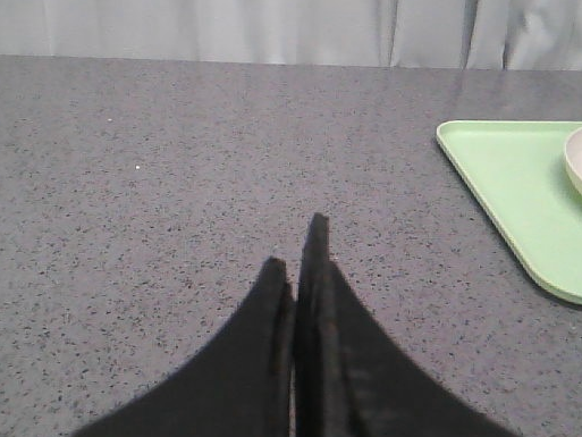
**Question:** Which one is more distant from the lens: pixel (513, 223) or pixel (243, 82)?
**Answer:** pixel (243, 82)

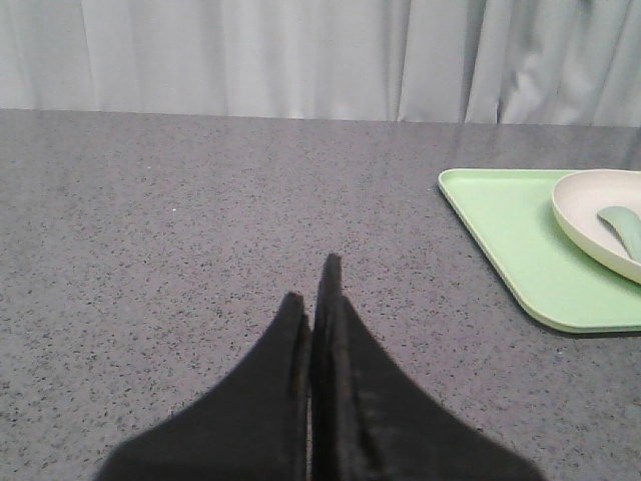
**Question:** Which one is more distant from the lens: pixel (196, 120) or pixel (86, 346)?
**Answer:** pixel (196, 120)

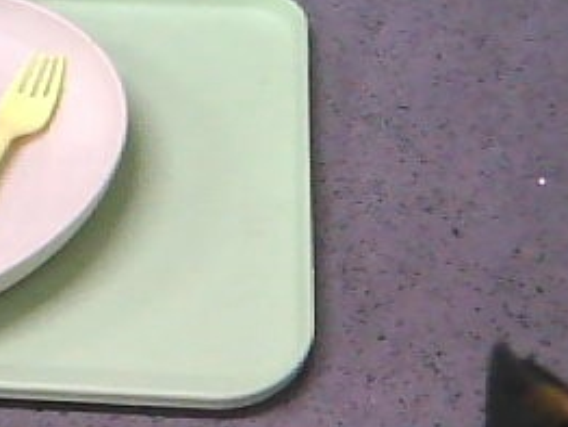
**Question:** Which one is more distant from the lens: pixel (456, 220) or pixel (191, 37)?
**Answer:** pixel (191, 37)

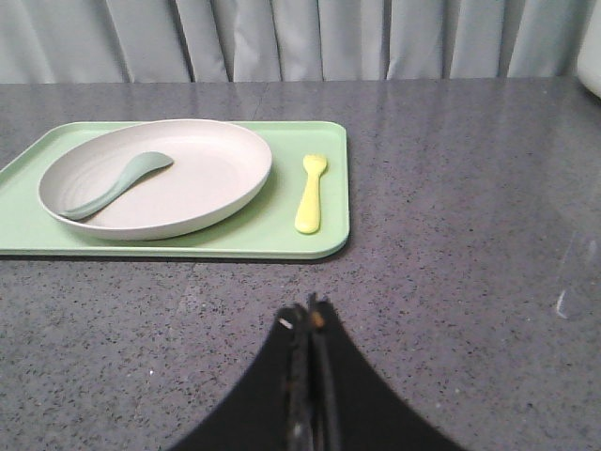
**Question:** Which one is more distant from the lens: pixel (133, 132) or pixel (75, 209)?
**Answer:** pixel (133, 132)

